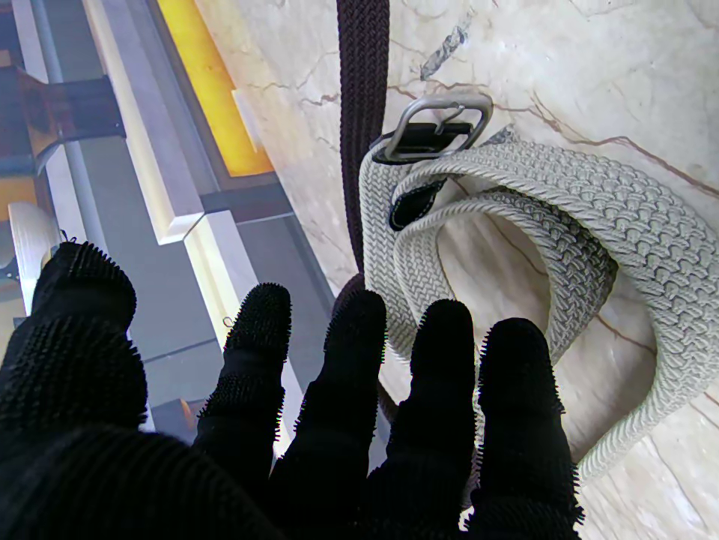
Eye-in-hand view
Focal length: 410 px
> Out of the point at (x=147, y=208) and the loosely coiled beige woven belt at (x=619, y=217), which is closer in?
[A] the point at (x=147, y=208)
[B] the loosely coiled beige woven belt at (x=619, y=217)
[B]
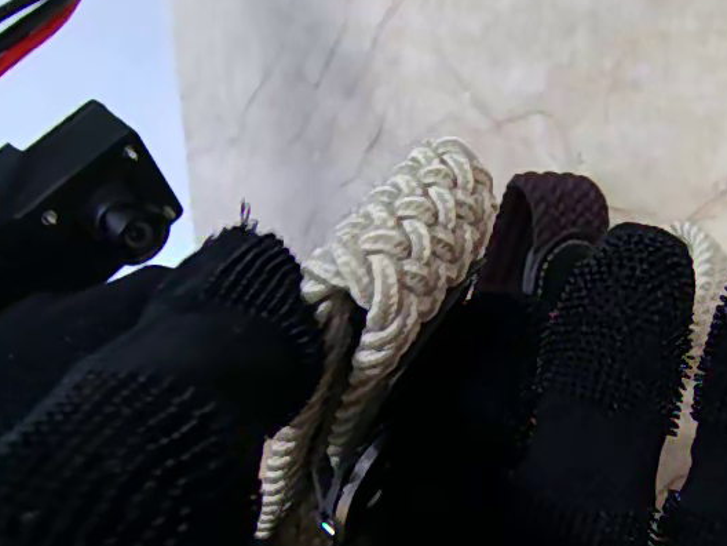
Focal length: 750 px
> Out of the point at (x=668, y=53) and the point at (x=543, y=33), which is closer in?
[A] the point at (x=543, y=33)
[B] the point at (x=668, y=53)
[B]
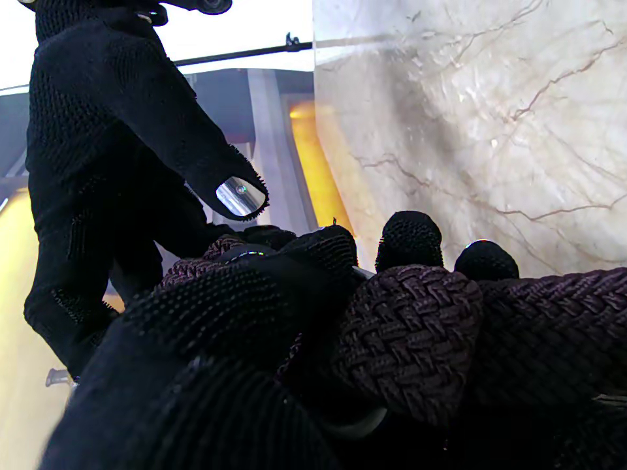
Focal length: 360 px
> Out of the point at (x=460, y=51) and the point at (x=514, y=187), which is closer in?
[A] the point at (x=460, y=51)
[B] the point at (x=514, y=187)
[B]
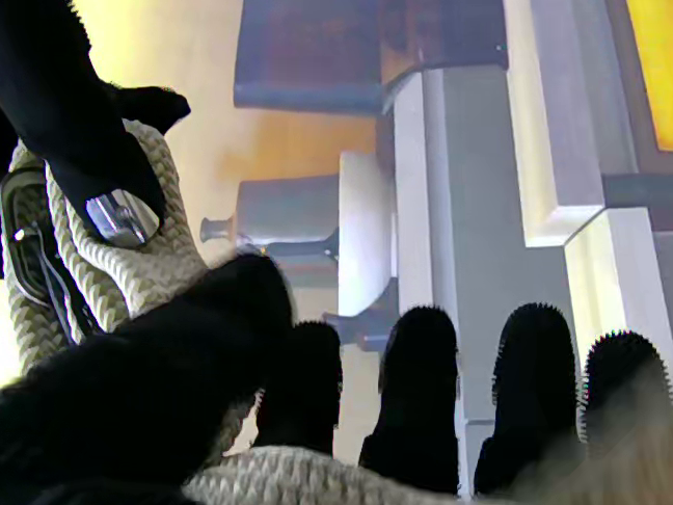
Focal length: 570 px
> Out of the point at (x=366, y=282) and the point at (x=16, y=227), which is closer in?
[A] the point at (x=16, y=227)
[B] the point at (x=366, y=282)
[A]
